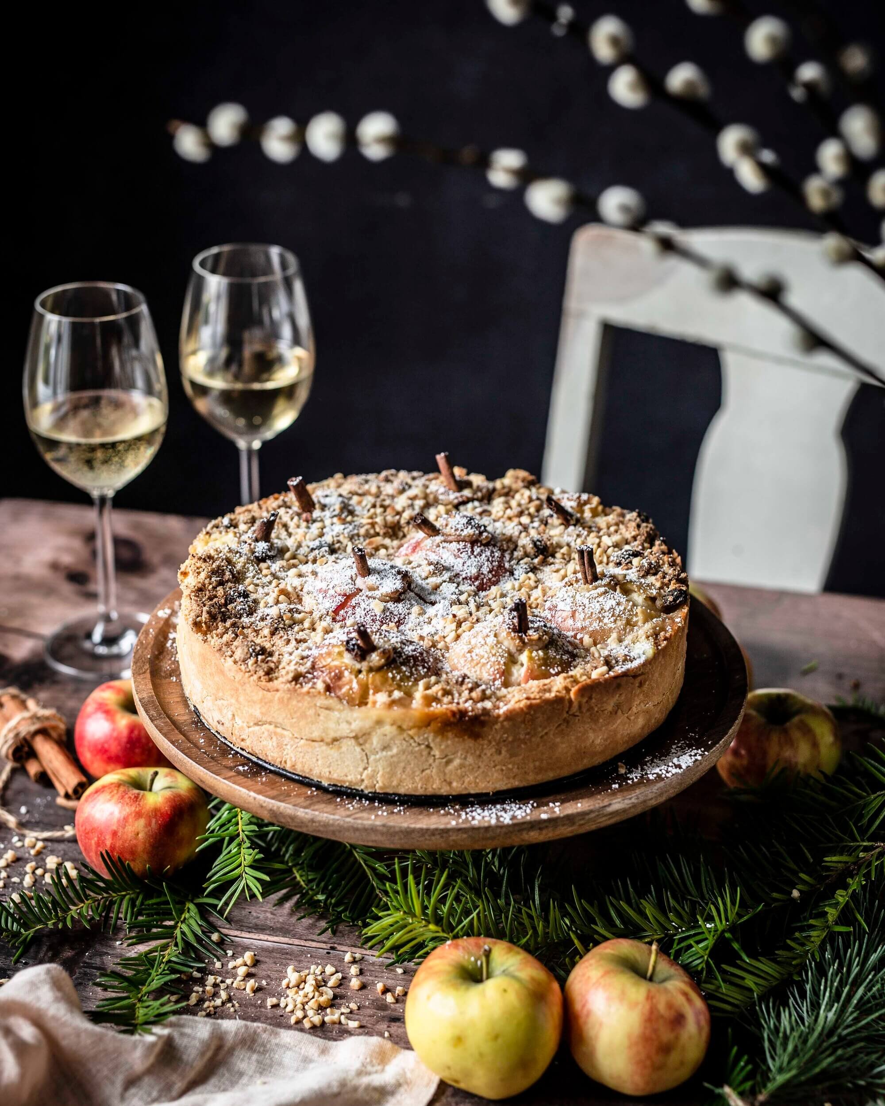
- distance from camera to the yellow-green apple at pixel [635, 1019]: 80.3 cm
- distance from camera to the wooden cake stand: 84.7 cm
- distance from camera to the wine glass at pixel [96, 437]: 107.9 cm
- distance from camera to the spot at [373, 771]: 85.7 cm
